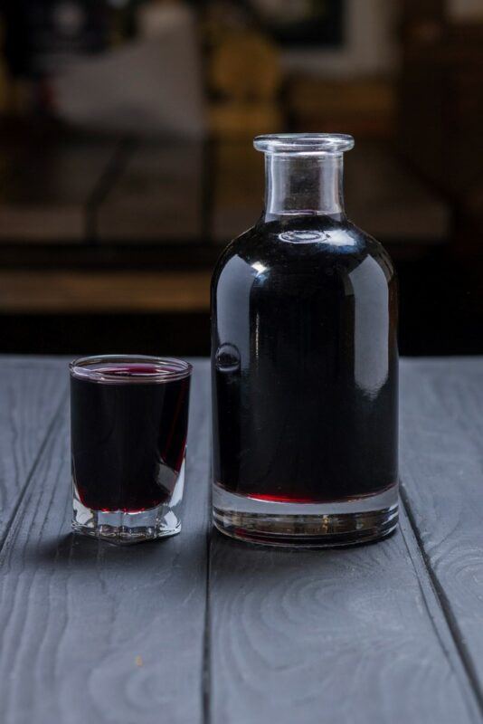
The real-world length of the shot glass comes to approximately 74 millimeters.
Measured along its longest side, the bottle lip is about 39 millimeters.
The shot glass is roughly 45 millimeters across.
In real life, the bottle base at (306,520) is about 72 millimeters long.
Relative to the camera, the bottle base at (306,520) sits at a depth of 695 millimeters.
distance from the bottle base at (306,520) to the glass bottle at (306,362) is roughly 63 millimeters
